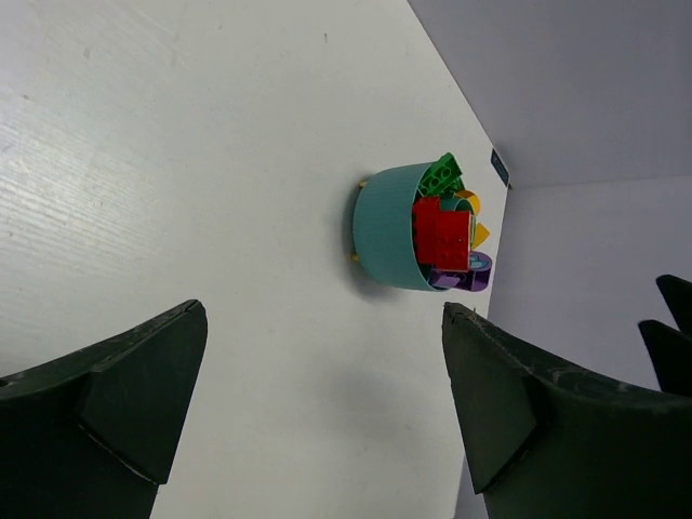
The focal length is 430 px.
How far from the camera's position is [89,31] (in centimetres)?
28.5

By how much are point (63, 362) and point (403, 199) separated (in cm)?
38.1

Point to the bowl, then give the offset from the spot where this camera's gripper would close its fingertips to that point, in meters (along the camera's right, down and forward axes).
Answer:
[384,233], offset (0.055, -0.049, 0.302)

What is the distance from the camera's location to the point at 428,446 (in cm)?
67.3

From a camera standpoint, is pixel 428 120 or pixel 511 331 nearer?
pixel 428 120

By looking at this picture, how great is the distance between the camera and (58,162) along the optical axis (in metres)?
0.275

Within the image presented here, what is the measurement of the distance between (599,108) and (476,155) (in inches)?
8.05

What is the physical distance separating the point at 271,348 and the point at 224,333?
0.195ft

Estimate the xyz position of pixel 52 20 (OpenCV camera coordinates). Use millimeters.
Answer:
(-183, -156, 270)

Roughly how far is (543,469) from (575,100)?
0.767 meters

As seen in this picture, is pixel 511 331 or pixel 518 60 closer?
pixel 518 60

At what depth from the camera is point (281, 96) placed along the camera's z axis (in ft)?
1.371

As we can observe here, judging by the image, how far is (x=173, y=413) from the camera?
12.1 cm

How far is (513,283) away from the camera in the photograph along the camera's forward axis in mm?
899

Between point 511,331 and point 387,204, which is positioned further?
point 511,331

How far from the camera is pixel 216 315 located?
370 millimetres

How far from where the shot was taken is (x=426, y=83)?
0.634 m

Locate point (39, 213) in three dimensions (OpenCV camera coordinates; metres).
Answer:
(-0.190, -0.032, 0.267)
